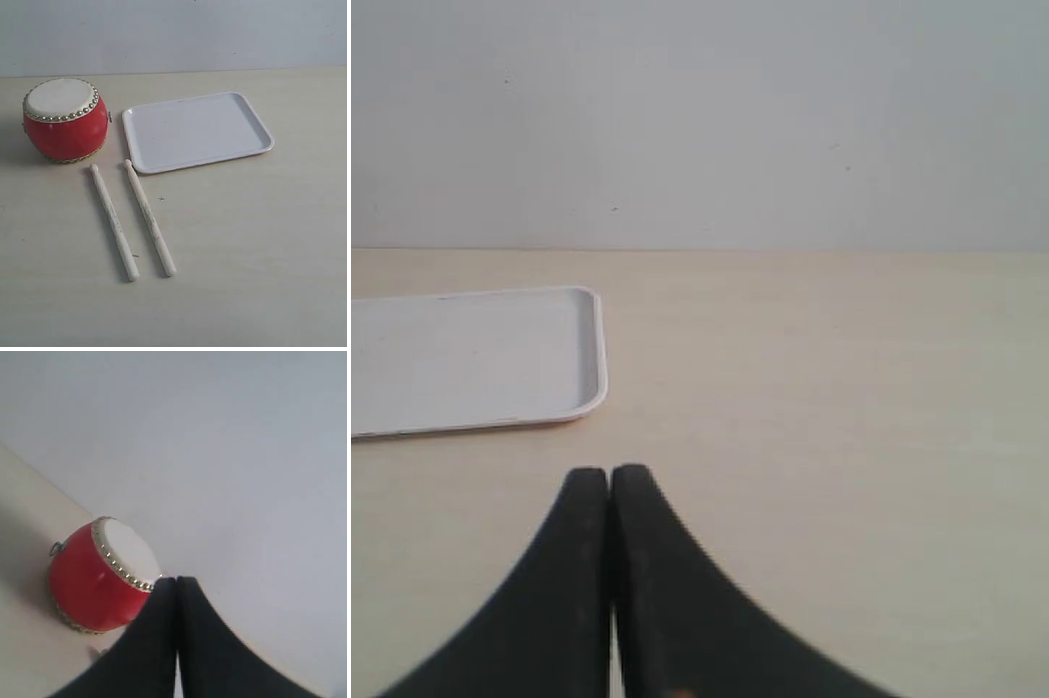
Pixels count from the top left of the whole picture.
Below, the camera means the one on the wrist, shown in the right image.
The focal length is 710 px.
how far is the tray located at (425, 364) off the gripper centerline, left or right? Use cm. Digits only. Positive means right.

-12.6

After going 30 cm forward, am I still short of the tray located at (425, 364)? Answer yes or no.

Yes

